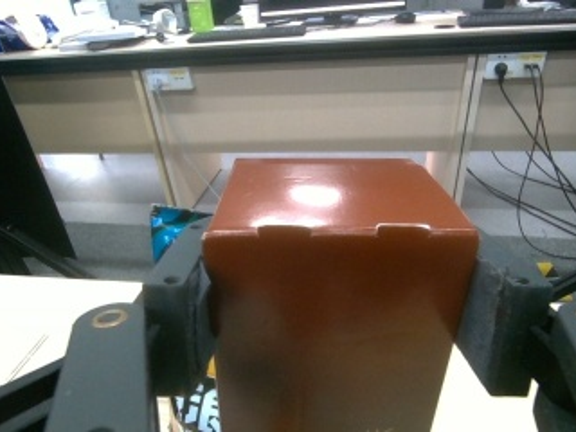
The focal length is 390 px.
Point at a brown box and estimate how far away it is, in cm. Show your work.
Pixel: (341, 238)
Endpoints: (213, 295), (465, 295)
Size in pixels = 465 - 213 = 252 px
Real size ~ 5.3 cm
Depth = focal length * real size / size in pixels = 390 * 5.3 / 252 = 8.2 cm
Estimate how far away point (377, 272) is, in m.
0.079
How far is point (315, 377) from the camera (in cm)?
9.1
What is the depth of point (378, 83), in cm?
135.5
